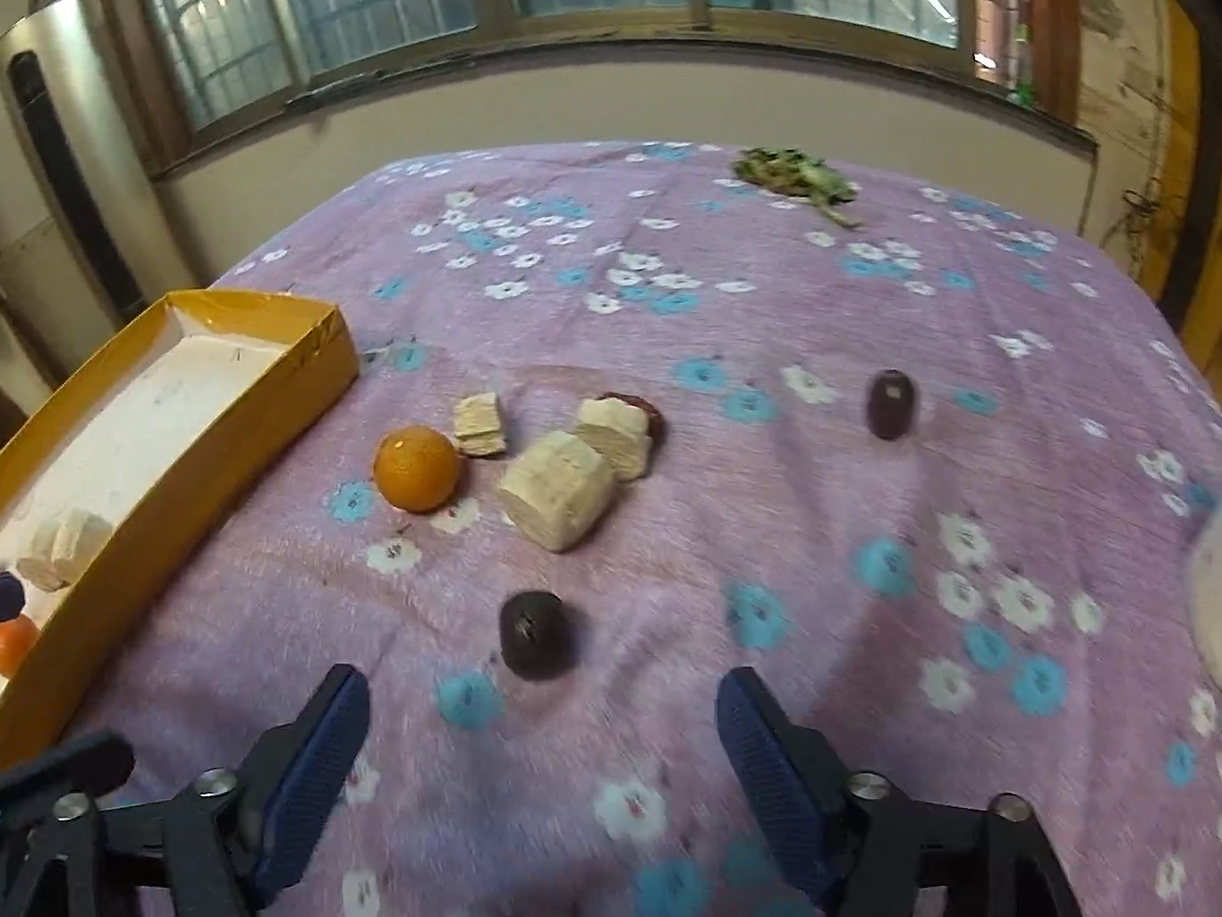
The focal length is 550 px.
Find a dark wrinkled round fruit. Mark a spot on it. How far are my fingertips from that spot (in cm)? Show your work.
Where the fingertips would meet: pixel (542, 676), depth ≈ 12.9 cm
Dark wrinkled round fruit: pixel (534, 621), depth ≈ 15.1 cm
Forward = object depth − fingertip depth = 15.1 − 12.9 = 2.2 cm
Right of the fingertips ≈ -0.2 cm
Down from the fingertips ≈ -1.0 cm
Total distance = √(forward² + right² + down²) = √(2.2² + (-0.2)² + (-1.0)²) = 2.4 cm
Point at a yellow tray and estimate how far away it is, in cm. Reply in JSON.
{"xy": [172, 366], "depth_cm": 33.3}
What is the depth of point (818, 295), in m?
0.259
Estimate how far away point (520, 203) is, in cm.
40.6
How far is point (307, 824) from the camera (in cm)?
7.6
